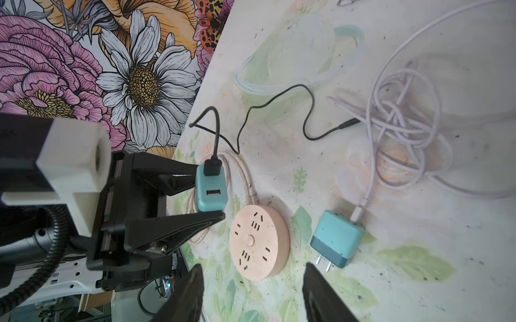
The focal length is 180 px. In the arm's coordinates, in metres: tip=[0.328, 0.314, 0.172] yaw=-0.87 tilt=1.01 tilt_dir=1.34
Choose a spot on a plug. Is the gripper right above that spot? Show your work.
Plug: pixel (337, 236)
Going straight down, the gripper lands at: (343, 248)
Gap right in the image ≈ -0.004 m
Gap up in the image ≈ 0.011 m
Image right, in the arm's axes = (cos(yaw), sin(yaw)) = (cos(-0.87), sin(-0.87)) = (0.645, -0.764)
Image up, in the arm's axes = (-sin(yaw), cos(yaw)) = (0.764, 0.645)
Move = gap right × image right + gap up × image up = -0.004 × (0.645, -0.764) + 0.011 × (0.764, 0.645) = (0.006, 0.010) m
New position = tip + move = (0.328, 0.314) + (0.006, 0.010) = (0.334, 0.324) m
Length of the move = √(0.006² + 0.010²) = 0.012 m
Lined up (within 0.02 m)? 0.012 < 0.02, so yes
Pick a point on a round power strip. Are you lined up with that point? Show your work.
Round power strip: pixel (258, 234)
Going straight down, the gripper lands at: (343, 248)
Gap right in the image ≈ -0.114 m
Gap up in the image ≈ 0.010 m
Image right, in the arm's axes = (cos(yaw), sin(yaw)) = (cos(-0.87), sin(-0.87)) = (0.645, -0.764)
Image up, in the arm's axes = (-sin(yaw), cos(yaw)) = (0.764, 0.645)
Move = gap right × image right + gap up × image up = -0.114 × (0.645, -0.764) + 0.010 × (0.764, 0.645) = (-0.066, 0.094) m
New position = tip + move = (0.328, 0.314) + (-0.066, 0.094) = (0.262, 0.408) m
Length of the move = √((-0.066)² + 0.094²) = 0.115 m
Lined up (within 0.02 m)? 0.115 ≥ 0.02, so no
